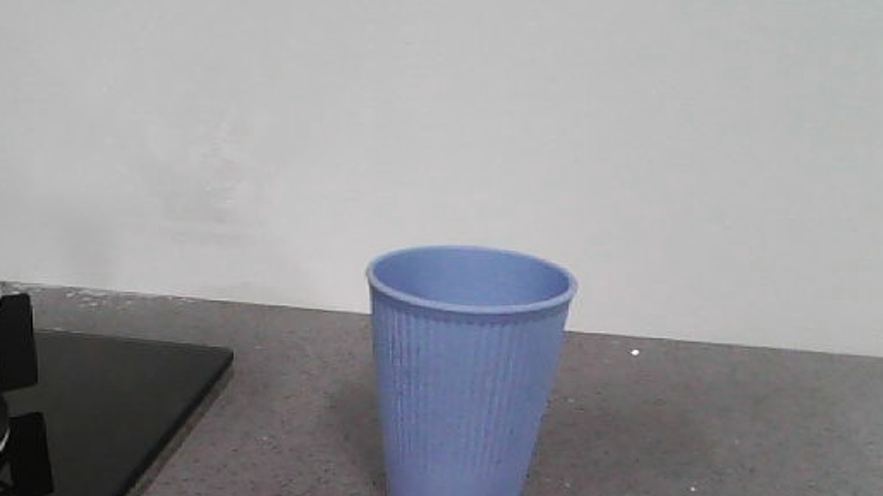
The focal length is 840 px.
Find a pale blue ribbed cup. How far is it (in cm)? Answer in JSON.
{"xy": [469, 318], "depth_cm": 29.1}
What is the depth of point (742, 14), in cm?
48.6
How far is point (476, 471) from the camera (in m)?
0.326
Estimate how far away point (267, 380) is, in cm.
49.2
